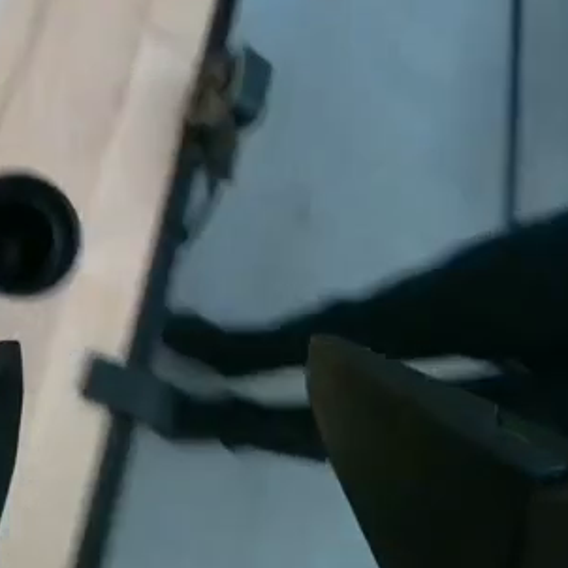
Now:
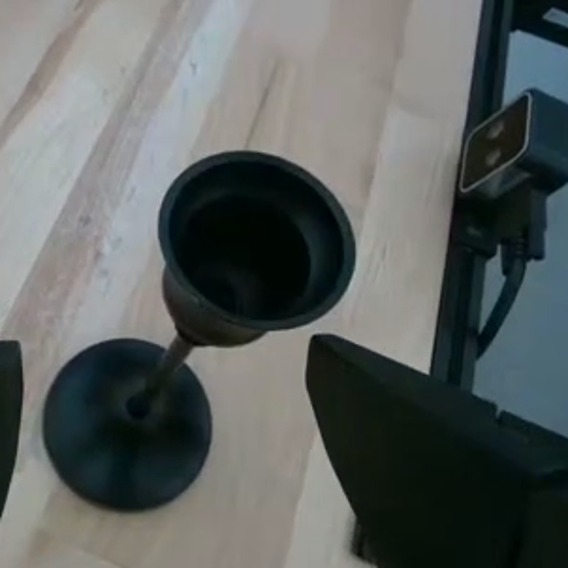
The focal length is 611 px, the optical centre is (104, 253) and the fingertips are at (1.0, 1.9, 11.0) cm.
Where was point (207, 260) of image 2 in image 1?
out of view
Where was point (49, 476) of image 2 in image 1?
out of view
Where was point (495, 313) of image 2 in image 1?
[200, 217]
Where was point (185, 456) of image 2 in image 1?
out of view
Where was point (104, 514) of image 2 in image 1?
out of view
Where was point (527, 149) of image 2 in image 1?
[233, 96]
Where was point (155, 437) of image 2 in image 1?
out of view
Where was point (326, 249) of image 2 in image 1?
[64, 241]
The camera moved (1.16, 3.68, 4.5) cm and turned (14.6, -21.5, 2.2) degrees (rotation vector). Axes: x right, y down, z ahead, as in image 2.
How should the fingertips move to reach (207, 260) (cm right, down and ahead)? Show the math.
Match in image 1: out of view, so can't triangulate
Depth by eye ~ 12.3 cm
Right of the camera = (x - centre x) * depth / focal length = (207 - 104) * 12.3 / 611 = 2.1 cm
Down from the camera = (y - centre y) * depth / focal length = (260 - 253) * 12.3 / 611 = 0.1 cm
Offset = (right, down, depth) - fingertips = (2.1, 0.1, 12.3) - (1.0, 1.9, 11.0) = (1.1, -1.8, 1.3) cm
Between the fingers? no
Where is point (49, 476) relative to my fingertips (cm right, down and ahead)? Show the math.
Match in image 1: out of view, so can't triangulate
Depth by eye ~ 23.9 cm
Right of the camera = (x - centre x) * depth / focal length = (49 - 104) * 23.9 / 611 = -2.2 cm
Down from the camera = (y - centre y) * depth / focal length = (476 - 253) * 23.9 / 611 = 8.7 cm
Offset = (right, down, depth) - fingertips = (-2.2, 8.7, 23.9) - (1.0, 1.9, 11.0) = (-3.2, 6.8, 12.9) cm
Between the fingers? no
